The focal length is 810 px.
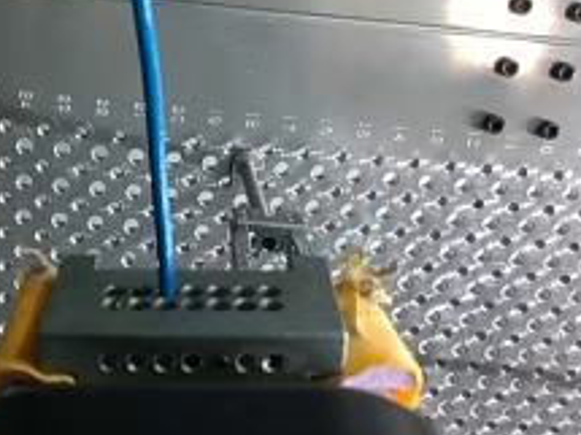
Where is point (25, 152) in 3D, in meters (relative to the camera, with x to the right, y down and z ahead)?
(-0.153, -0.038, 0.457)

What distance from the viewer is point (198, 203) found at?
19.04 inches

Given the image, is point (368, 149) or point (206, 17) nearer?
point (206, 17)

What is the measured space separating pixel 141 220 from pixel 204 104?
0.262ft

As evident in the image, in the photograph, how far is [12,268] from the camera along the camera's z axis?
478mm

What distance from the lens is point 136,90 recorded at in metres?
0.46

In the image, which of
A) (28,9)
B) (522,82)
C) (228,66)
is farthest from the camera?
(522,82)

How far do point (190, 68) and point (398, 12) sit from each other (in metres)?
0.12

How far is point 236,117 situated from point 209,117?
0.051 feet

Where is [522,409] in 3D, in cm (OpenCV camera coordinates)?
(15.3, 12.8, 55.7)

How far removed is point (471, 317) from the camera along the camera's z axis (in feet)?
1.75

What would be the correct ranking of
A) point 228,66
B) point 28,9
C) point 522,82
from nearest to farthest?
1. point 28,9
2. point 228,66
3. point 522,82

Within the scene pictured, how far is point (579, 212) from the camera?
0.52m

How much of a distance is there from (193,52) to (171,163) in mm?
66

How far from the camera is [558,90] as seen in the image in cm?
48.7

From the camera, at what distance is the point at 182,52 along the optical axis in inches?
17.64

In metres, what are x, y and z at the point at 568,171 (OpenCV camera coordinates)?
(0.163, -0.027, 0.506)

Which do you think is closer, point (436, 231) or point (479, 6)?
point (479, 6)

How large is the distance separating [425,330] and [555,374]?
0.09 meters

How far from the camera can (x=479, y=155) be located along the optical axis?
49.5cm

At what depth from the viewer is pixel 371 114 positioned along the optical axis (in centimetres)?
47.5

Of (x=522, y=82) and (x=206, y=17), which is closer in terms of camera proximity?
(x=206, y=17)

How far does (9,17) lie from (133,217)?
13.3cm
